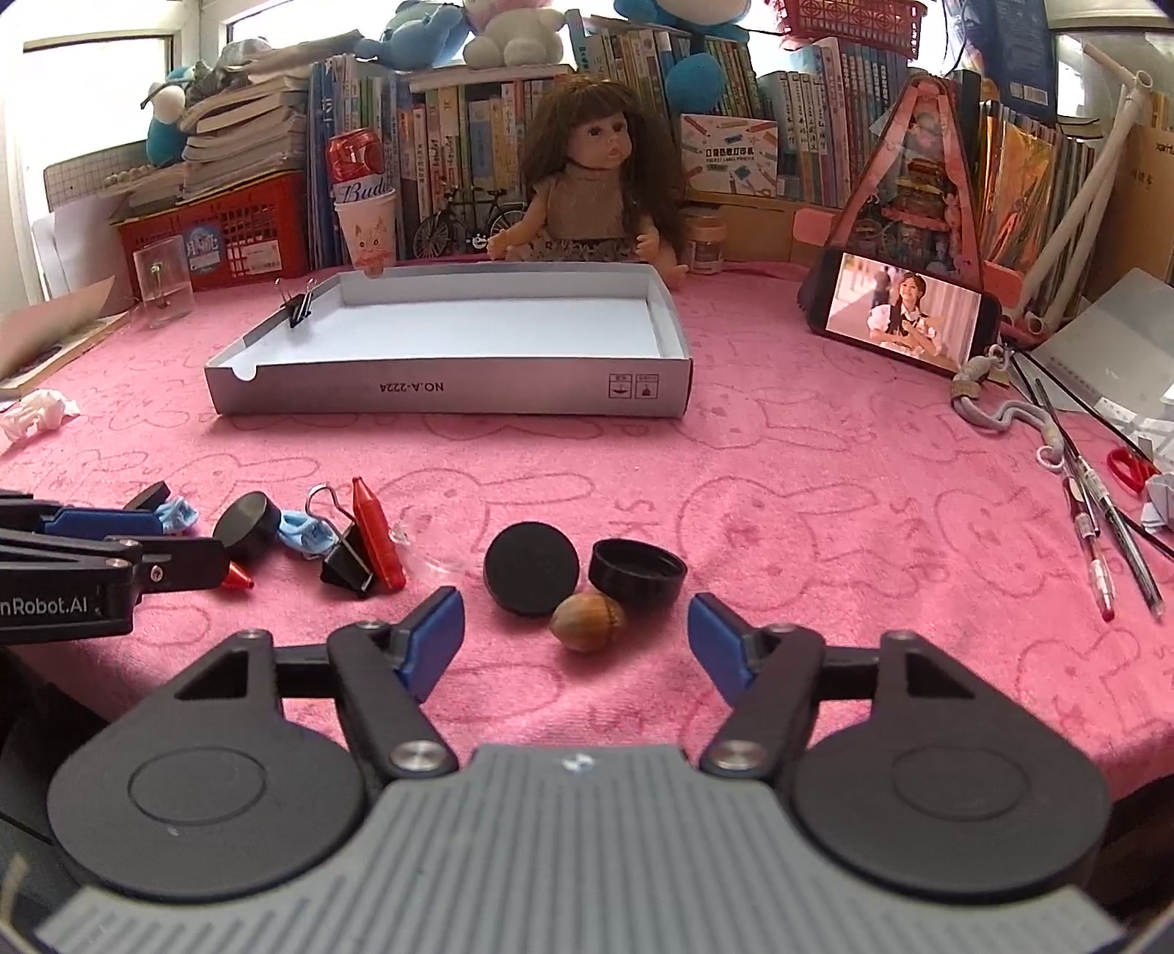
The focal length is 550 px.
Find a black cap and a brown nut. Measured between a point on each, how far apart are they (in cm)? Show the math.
Black cap: pixel (637, 572), depth ≈ 19.4 cm
Brown nut: pixel (587, 620), depth ≈ 16.7 cm
Difference in the image plane ≈ 2.1 cm
Depth difference = 19.4 − 16.7 = 2.7 cm
Distance = √(difference in the image plane² + depth difference²) = √(2.1² + 2.7²) = 3.4 cm
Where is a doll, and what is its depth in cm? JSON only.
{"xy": [587, 176], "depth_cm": 51.7}
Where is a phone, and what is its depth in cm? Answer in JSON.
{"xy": [906, 312], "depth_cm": 38.2}
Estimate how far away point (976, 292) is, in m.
0.346
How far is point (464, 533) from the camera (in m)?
0.223
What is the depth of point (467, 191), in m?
0.631
